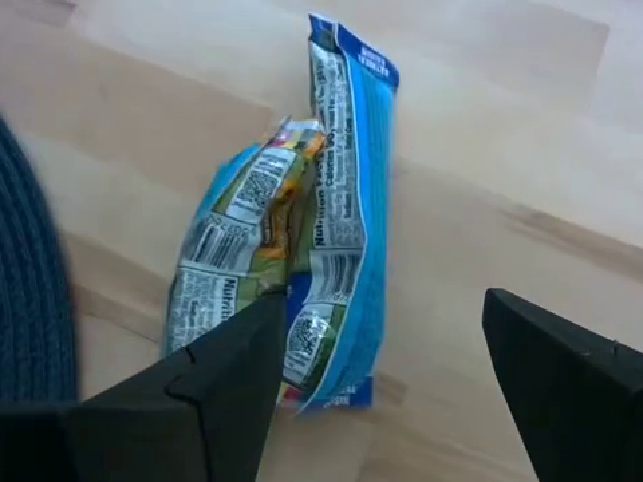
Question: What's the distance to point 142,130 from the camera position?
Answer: About 17.1 cm.

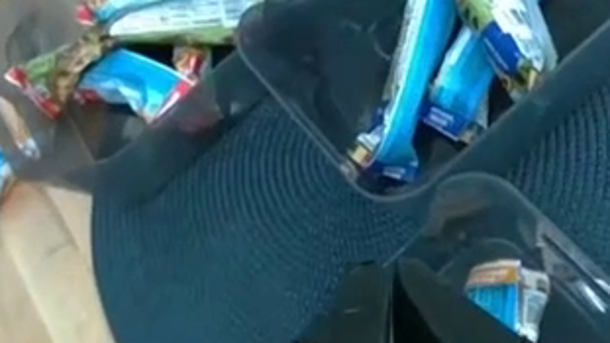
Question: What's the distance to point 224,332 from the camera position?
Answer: About 36.7 cm.

